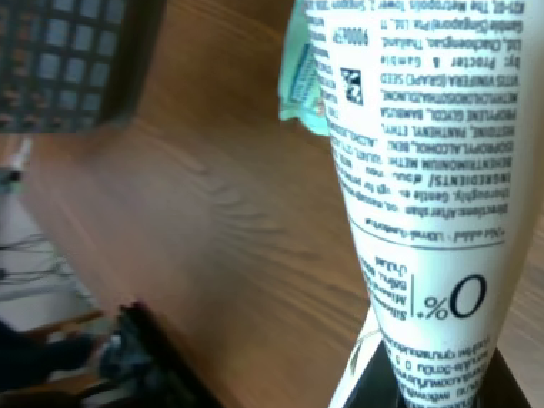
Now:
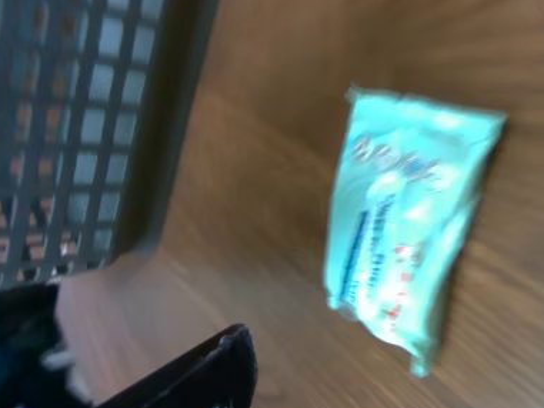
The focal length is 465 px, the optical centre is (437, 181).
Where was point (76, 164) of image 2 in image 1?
[72, 36]
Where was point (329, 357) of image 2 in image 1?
[278, 162]
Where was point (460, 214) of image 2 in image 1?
hidden
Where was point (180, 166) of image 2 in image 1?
[154, 50]
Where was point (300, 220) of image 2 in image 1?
[258, 74]
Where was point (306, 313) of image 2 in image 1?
[262, 137]
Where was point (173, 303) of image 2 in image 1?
[148, 158]
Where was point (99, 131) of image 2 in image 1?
[91, 11]
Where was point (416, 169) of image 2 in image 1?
hidden
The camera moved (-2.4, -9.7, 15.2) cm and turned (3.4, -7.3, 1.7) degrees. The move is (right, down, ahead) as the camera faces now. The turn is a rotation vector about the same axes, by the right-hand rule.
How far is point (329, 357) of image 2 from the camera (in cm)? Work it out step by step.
Same point in image 1: (278, 162)
Lens distortion: small
With the camera's turn undone = (278, 162) rotated by (-3.4, 7.3, -1.7) degrees = (342, 194)
Parallax in y = 194 - 357 = -163 px
Pixels from centre = 194 - 181 = 13 px
Depth = (focal length * move down - pixels from centre * move ahead) / parallax = (465 * (-9.7) - 13 * 15.2) / (-163) = (-4510.5 - 197.6) / (-163) = -4708.1 / (-163) = 28.9 cm
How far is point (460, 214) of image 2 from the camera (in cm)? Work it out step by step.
Same point in image 1: hidden, so can't triangulate
Depth by eye ~ 21.3 cm
